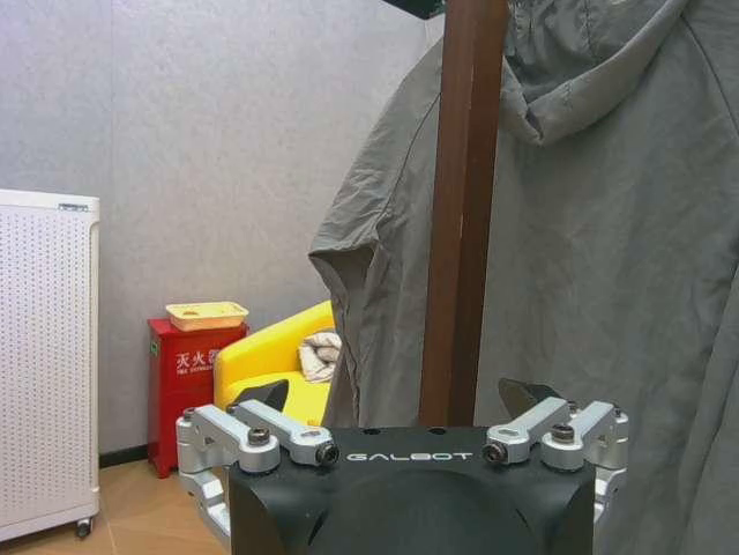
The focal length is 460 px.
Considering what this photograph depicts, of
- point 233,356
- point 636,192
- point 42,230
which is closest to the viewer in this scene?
point 636,192

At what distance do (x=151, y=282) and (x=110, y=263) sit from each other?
0.16 metres

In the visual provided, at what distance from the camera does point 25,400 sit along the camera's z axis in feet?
4.05

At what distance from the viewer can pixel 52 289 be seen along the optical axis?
1231 mm

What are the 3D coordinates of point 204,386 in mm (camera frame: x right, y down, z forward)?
(-636, 394, 1732)

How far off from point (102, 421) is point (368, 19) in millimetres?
2030

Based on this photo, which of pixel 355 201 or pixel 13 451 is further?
pixel 13 451

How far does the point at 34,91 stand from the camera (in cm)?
139.4

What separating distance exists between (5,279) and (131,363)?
2.067 ft

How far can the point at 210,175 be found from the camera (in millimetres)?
1769

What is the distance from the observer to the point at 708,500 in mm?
336

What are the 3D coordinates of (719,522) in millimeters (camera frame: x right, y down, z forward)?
(256, 175, 333)

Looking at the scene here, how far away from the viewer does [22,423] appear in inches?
48.70

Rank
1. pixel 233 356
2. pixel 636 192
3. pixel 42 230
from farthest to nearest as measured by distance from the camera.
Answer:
pixel 233 356, pixel 42 230, pixel 636 192

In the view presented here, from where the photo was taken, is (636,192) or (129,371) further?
(129,371)

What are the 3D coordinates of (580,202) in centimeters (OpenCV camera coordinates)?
(20.7, -8.0, 45.1)

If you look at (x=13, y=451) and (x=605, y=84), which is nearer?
(x=605, y=84)

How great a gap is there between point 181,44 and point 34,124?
0.56m

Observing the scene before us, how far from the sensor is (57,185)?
4.822ft

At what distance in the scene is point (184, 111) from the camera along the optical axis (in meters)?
1.67

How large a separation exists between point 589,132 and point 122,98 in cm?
160.3

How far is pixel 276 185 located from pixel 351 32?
78.0 cm

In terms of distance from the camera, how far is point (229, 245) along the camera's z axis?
186.0cm
